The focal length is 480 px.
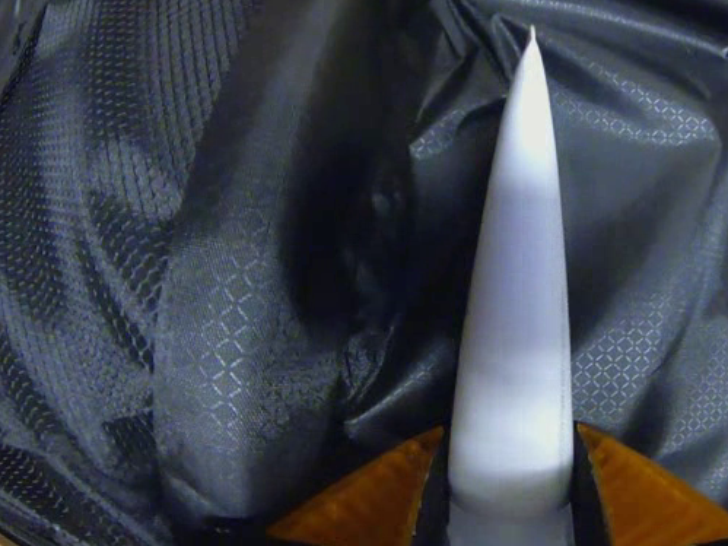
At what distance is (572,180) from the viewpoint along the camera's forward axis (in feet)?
0.48

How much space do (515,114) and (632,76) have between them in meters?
0.06

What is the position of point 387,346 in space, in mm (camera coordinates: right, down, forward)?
(7, 27, 149)

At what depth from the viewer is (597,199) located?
14.6 cm

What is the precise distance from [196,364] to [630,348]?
135mm

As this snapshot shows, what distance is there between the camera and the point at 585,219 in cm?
14.5

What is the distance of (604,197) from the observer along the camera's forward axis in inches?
5.72

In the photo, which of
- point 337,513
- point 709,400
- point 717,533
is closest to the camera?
point 717,533

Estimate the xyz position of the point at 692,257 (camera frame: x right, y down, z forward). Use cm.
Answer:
(12.0, -0.5, 13.9)

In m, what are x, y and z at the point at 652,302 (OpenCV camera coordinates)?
(0.100, 0.014, 0.139)

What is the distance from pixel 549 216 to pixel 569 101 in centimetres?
6.3

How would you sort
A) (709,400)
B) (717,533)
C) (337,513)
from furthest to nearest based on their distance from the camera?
(709,400) → (337,513) → (717,533)

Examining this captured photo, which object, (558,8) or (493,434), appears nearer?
(493,434)

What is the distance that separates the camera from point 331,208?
112 millimetres

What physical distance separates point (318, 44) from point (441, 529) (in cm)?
13.3

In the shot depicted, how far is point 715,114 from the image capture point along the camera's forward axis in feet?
0.46

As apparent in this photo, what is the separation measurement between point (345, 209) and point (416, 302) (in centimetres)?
4.8

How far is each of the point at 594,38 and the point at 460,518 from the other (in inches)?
8.16

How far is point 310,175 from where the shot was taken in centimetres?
10.2

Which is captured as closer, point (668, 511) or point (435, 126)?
point (668, 511)

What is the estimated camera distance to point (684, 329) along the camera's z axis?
13.6cm

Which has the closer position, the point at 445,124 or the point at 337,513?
the point at 337,513

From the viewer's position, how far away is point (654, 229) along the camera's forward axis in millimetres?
142
